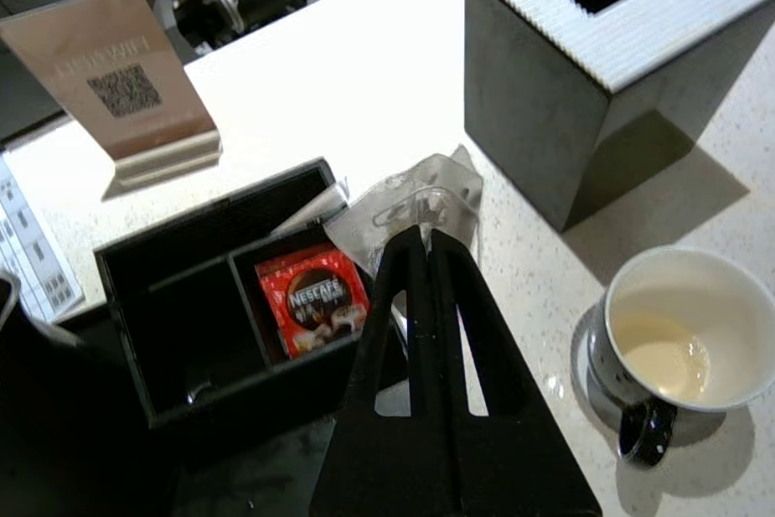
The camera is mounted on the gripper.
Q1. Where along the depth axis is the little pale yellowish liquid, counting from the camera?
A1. 36.0 centimeters

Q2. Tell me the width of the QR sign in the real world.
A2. 4.2 centimeters

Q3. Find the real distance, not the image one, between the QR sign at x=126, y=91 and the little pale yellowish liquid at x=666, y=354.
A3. 44.9 centimeters

